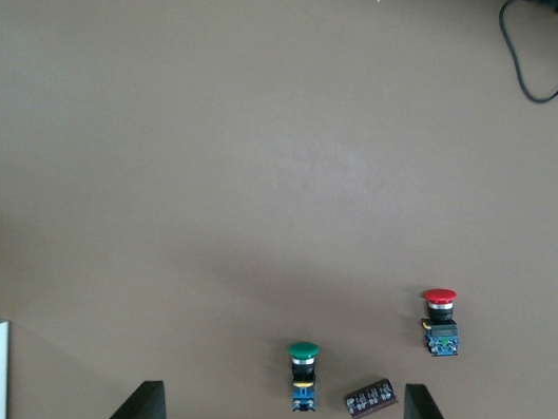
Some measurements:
With respect to the red button at pixel (434, 296), does a rightward slide of the gripper in the camera image move it toward it or away from it? -> toward it
To bring the green-capped button at pixel (303, 349) toward the red button at pixel (434, 296), should the gripper drag it rightward in the image? -> yes
